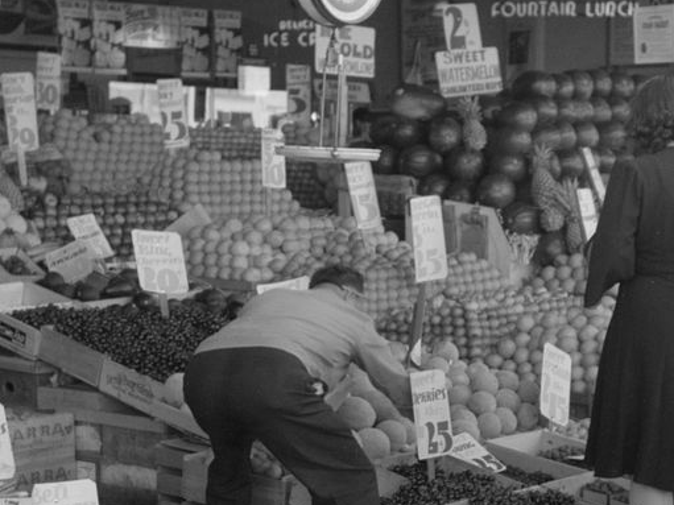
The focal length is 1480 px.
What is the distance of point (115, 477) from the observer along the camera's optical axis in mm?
6613

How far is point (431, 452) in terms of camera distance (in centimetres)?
531

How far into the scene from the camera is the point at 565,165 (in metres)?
9.05

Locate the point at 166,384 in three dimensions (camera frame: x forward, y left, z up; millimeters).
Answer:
(6271, 716, -557)

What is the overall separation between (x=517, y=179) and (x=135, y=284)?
8.42ft

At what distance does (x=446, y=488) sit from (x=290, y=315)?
96 cm

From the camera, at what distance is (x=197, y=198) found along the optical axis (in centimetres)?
912

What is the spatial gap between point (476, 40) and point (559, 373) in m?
3.52

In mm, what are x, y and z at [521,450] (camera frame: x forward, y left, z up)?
(6348, -798, -855)

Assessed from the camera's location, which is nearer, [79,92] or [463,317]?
[463,317]

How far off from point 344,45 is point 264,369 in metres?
3.82

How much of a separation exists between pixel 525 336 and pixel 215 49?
1005 cm

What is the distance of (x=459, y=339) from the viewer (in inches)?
293

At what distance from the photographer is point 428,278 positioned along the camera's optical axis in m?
5.99

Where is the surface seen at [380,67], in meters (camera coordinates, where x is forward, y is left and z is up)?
(17.85, -0.53, 2.21)

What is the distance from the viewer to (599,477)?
5088 mm

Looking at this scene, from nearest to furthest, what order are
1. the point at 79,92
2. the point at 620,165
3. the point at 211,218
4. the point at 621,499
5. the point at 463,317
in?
1. the point at 620,165
2. the point at 621,499
3. the point at 463,317
4. the point at 211,218
5. the point at 79,92

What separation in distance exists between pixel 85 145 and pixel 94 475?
152 inches

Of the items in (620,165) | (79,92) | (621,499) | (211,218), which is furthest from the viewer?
(79,92)

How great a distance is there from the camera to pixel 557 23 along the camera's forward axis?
17950mm

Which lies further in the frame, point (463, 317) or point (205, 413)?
point (463, 317)

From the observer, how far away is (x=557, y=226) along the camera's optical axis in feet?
28.8

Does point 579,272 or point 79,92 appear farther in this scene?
point 79,92
